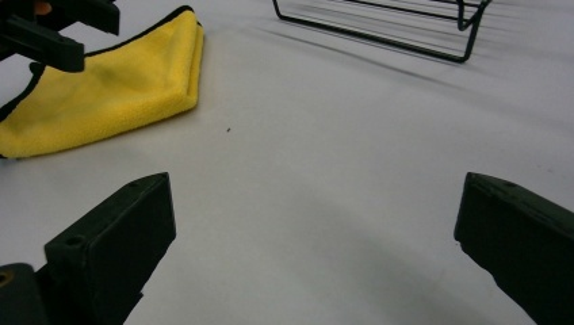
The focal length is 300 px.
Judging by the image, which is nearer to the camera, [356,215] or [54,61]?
[356,215]

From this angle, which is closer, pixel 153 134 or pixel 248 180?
pixel 248 180

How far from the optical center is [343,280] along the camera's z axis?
0.464 ft

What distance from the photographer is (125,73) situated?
27.9 centimetres

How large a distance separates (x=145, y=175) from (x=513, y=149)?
0.789 ft

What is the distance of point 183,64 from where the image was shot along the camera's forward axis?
0.26m

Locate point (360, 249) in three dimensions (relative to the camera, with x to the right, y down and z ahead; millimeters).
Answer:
(38, 44, 149)

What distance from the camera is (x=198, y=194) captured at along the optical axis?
0.20 meters

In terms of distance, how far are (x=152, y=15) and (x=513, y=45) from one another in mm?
437

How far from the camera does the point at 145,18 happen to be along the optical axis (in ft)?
1.39

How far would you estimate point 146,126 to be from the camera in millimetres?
258

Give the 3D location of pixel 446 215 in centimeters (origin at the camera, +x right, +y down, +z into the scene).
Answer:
(8.1, 2.7, 14.9)

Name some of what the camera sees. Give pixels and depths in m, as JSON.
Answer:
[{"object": "rack", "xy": [406, 26], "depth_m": 0.258}, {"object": "cloth", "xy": [115, 87], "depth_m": 0.269}]

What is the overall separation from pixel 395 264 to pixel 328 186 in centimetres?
5.7

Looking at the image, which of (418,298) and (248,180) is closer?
(418,298)

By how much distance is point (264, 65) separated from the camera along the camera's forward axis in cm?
27.3

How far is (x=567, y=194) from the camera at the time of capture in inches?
5.58

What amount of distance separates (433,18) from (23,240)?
369mm
